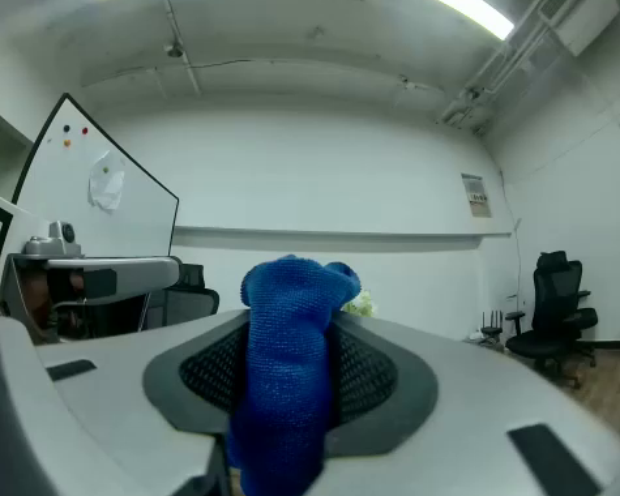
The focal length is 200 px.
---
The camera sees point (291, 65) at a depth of 1.47 m.
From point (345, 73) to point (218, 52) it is 1.36 m.
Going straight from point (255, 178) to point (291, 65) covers 1.27 m.
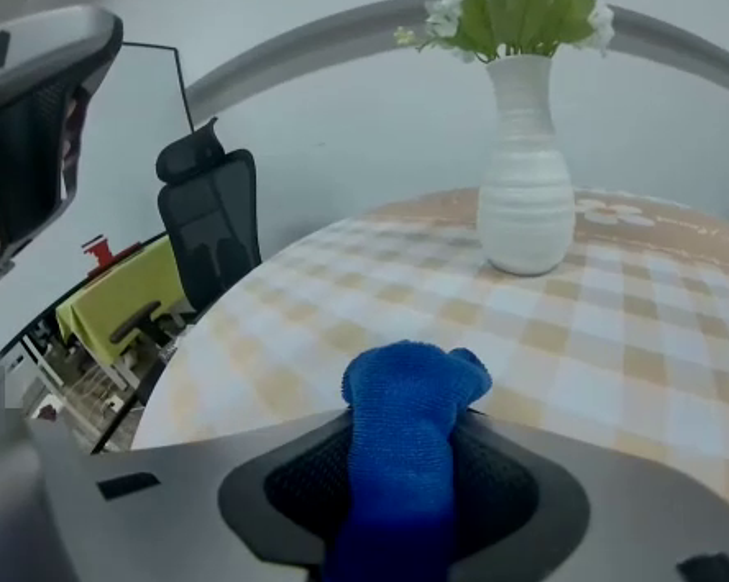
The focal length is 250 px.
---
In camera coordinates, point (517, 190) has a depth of 0.18 m.
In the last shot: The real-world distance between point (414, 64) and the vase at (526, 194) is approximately 1.10 m.
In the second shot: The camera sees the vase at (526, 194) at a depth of 0.17 m.
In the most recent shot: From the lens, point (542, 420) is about 0.10 m away.
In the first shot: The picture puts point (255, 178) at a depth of 1.60 m.
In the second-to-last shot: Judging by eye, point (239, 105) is 1.70 m from the camera.
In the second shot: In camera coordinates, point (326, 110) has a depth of 1.03 m.
